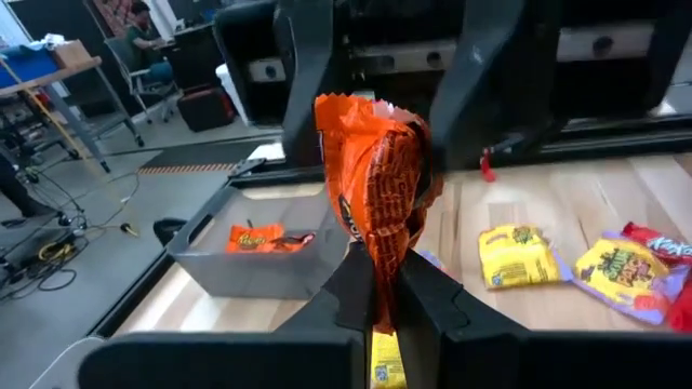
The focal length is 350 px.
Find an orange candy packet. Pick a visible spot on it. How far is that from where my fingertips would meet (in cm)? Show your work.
Where the fingertips would meet: pixel (381, 258), depth ~ 11.0 cm
Orange candy packet: pixel (383, 182), depth ~ 8.4 cm
Ahead = object depth - fingertip depth = 8.4 - 11.0 = -2.6 cm
Right of the fingertips ~ -0.2 cm
Down from the fingertips ~ -2.3 cm
Total distance = sqrt(ahead**2 + right**2 + down**2) = sqrt((-2.6)**2 + (-0.2)**2 + (-2.3)**2) = 3.5 cm
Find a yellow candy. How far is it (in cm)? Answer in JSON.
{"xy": [520, 263], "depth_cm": 34.7}
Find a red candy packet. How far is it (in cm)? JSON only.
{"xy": [671, 250], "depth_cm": 31.0}
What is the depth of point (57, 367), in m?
0.305
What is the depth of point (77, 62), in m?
3.394
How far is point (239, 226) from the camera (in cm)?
51.3
